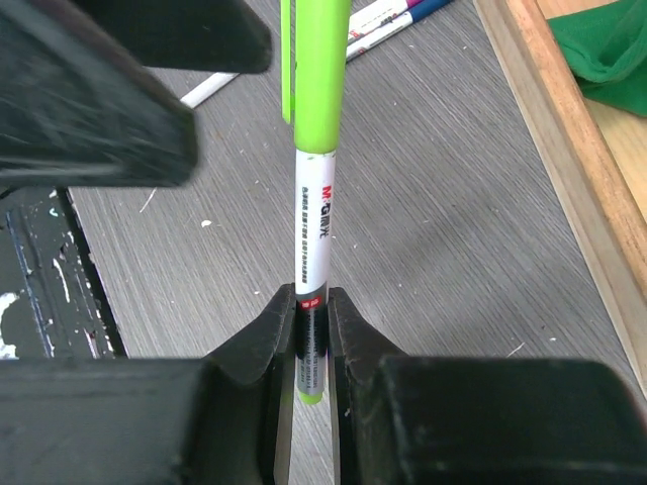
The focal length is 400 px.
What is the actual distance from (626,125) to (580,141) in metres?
0.07

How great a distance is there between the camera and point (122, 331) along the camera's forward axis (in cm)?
34.3

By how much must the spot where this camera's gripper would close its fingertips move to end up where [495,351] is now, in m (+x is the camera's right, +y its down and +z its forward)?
(0.120, 0.051, 0.112)

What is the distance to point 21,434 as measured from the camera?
31 mm

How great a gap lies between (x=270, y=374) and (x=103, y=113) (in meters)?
0.05

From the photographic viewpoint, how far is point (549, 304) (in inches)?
10.19

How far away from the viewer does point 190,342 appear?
0.32m

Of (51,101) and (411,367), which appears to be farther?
(51,101)

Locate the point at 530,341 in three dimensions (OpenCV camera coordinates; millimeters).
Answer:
(138, 61, 257)

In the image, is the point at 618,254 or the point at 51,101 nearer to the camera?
the point at 51,101

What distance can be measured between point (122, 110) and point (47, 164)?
0.059 ft

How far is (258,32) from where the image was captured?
122mm

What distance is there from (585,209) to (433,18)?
20.3 centimetres

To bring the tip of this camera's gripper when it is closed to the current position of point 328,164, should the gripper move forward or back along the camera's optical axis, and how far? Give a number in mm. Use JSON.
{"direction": "back", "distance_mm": 52}

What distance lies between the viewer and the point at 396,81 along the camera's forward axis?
1.068 feet

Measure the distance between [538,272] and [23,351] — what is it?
440 millimetres

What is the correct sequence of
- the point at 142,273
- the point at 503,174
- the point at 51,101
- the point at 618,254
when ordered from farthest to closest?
1. the point at 142,273
2. the point at 503,174
3. the point at 618,254
4. the point at 51,101

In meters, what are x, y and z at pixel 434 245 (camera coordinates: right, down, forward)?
(0.084, -0.001, 0.288)

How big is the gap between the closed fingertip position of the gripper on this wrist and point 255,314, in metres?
0.17

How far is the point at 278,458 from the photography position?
78 millimetres

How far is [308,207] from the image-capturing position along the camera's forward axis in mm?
104

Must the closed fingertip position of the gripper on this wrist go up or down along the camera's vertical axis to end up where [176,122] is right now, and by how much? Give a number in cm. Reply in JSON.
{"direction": "up", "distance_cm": 3.8}

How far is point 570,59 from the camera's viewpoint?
0.788 feet

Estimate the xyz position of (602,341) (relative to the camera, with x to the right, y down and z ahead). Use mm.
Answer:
(178, 59, 246)

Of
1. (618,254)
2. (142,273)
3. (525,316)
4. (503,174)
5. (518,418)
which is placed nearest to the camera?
(518,418)

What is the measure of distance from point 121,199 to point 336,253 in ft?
0.72

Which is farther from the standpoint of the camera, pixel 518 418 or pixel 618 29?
pixel 618 29
